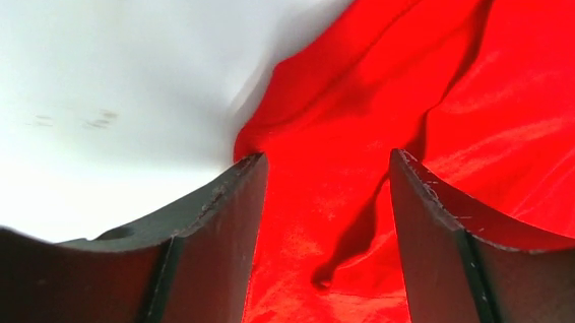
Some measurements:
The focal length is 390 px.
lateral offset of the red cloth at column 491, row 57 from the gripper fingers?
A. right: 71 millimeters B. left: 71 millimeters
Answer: A
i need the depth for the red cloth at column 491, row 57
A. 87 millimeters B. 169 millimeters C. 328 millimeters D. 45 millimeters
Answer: B
